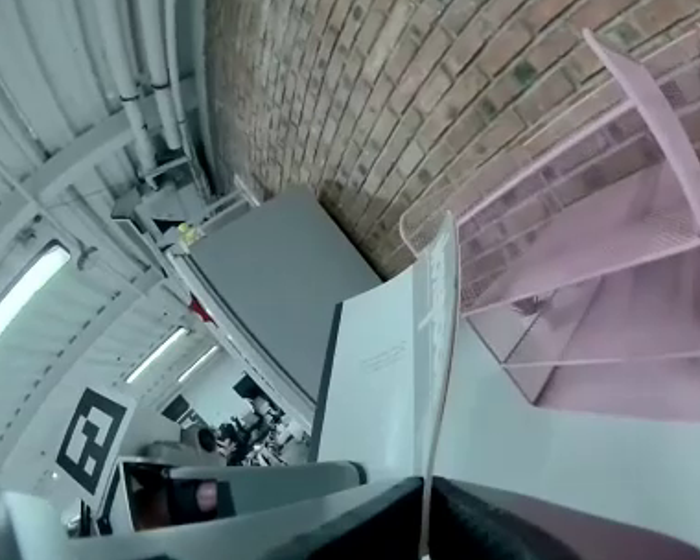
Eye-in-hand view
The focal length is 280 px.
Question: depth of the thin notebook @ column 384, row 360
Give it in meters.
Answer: about 0.166 meters

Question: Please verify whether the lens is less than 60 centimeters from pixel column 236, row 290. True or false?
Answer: false

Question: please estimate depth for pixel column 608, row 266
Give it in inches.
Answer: about 5.0 inches

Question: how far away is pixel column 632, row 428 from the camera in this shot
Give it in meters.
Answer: about 0.140 meters

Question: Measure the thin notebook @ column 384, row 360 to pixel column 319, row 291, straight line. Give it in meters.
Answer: about 0.837 meters

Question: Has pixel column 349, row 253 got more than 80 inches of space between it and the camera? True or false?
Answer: false

